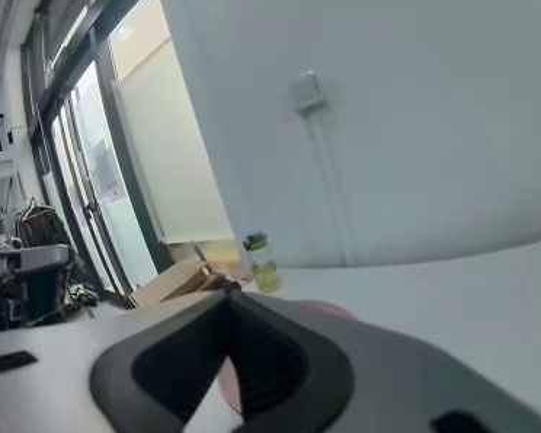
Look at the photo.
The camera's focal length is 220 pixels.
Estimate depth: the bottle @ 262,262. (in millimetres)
605 mm.
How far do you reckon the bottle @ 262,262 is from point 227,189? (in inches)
10.4 in.
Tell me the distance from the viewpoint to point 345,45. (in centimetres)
45.8 cm.
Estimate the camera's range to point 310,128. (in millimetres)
572 mm.
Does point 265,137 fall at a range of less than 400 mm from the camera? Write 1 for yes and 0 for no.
0
